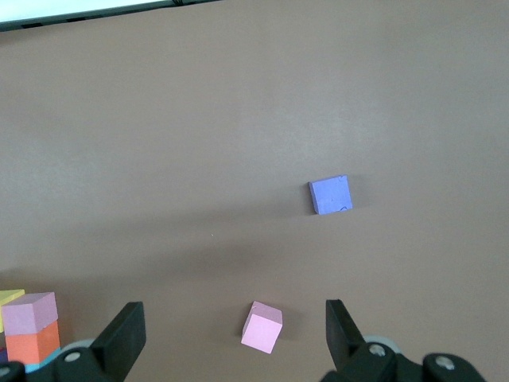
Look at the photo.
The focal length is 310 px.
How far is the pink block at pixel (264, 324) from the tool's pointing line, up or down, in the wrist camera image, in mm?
225 millimeters down.
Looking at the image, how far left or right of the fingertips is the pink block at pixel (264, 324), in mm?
29 millimeters right.
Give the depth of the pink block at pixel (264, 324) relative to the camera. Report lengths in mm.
559 millimeters.
